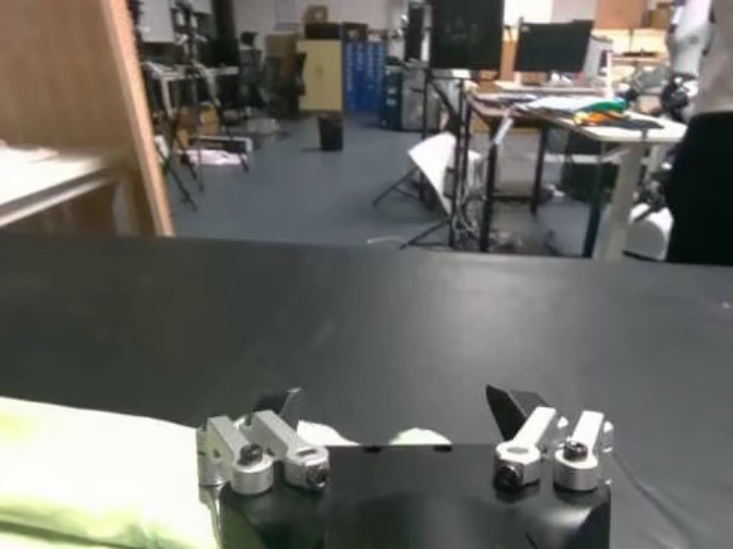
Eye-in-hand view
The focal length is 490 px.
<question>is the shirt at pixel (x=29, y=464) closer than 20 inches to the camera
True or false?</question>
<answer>True.</answer>
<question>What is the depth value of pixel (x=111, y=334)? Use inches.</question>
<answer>It's about 16.8 inches away.</answer>
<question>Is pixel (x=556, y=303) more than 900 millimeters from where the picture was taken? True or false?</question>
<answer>False.</answer>
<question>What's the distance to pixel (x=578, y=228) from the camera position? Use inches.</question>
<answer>It's roughly 116.2 inches from the lens.</answer>
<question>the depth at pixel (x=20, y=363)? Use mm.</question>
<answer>Roughly 392 millimeters from the viewpoint.</answer>
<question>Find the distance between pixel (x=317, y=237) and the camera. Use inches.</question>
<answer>Close to 114.7 inches.</answer>
